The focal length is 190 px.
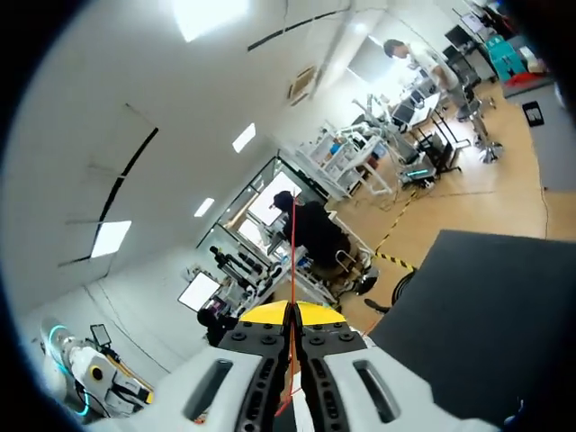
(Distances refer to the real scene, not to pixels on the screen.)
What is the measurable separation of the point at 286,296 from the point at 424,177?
3.049 m

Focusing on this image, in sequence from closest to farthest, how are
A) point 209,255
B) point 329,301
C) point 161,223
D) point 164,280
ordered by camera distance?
point 329,301 < point 161,223 < point 164,280 < point 209,255

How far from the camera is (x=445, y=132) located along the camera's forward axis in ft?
7.115

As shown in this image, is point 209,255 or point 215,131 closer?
point 215,131

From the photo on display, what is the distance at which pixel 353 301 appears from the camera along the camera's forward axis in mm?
1848

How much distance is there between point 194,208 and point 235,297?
2263 mm

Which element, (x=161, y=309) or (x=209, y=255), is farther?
(x=209, y=255)

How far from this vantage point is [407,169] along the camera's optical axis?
2223 millimetres

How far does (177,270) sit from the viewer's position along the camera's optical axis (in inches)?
150.42

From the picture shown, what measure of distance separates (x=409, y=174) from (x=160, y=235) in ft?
14.661

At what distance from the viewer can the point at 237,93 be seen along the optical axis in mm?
2006

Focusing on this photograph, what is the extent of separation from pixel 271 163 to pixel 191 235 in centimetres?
340.1

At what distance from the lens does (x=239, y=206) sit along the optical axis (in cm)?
601.5

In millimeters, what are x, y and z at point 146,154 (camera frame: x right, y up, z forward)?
(-1511, 680, 1434)

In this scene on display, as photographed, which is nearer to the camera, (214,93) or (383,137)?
(214,93)

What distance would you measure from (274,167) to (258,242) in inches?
97.49

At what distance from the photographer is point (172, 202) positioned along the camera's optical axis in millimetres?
2783

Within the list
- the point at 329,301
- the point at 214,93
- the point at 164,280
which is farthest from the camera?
the point at 164,280

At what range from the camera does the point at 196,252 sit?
17.947 ft

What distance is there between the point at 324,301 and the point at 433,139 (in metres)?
2.579

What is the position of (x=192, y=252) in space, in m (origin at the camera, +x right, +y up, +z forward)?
(-3.109, -0.991, 5.216)

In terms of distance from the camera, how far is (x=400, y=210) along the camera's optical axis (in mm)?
2281

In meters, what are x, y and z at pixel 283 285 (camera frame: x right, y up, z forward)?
(-0.191, -1.394, 3.881)
